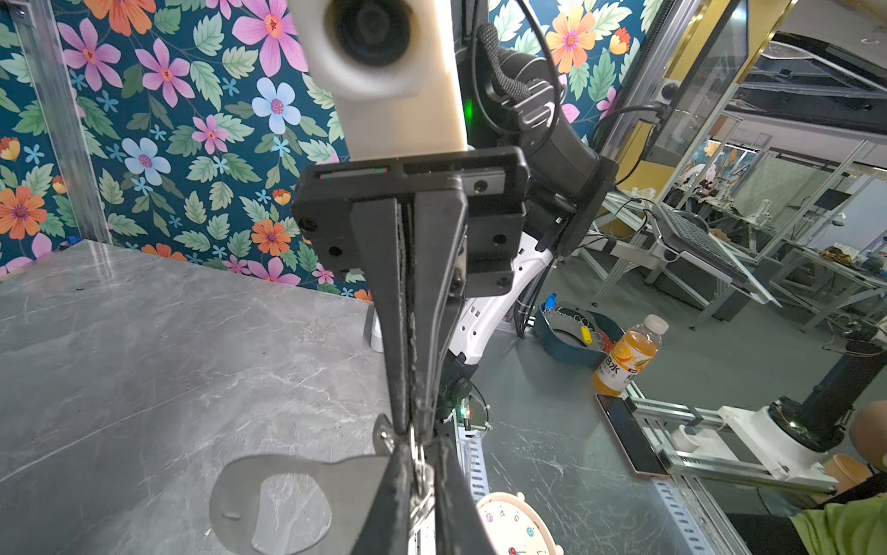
<question>What's the depth to the orange drink bottle? No need to be exact.</question>
<answer>65 centimetres</answer>
<question>longest dimension the orange drink bottle
No need to be exact.</question>
<answer>20 centimetres</answer>
